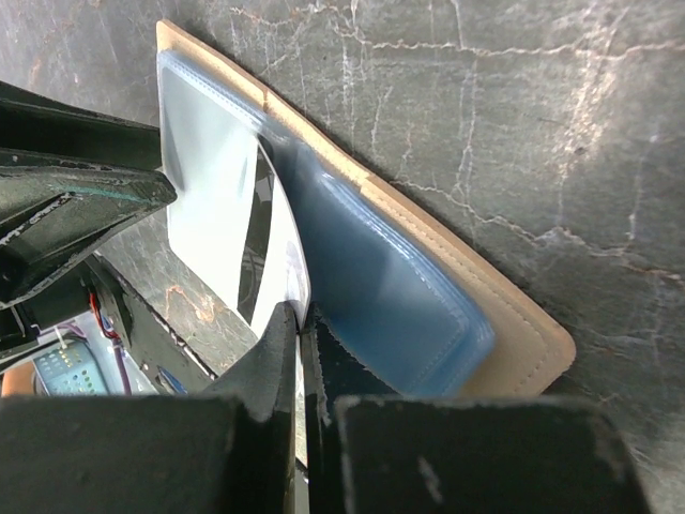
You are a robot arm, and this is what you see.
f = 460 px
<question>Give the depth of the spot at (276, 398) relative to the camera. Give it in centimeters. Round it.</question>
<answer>About 7 cm</answer>
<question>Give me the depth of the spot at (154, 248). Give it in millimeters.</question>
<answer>About 276 mm</answer>
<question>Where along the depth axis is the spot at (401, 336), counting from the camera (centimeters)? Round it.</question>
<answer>About 12 cm</answer>
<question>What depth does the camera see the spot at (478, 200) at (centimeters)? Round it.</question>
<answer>About 10 cm</answer>
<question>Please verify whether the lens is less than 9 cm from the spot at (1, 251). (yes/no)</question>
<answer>No</answer>
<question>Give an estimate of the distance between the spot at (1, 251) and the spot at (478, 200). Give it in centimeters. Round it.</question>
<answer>About 18 cm</answer>
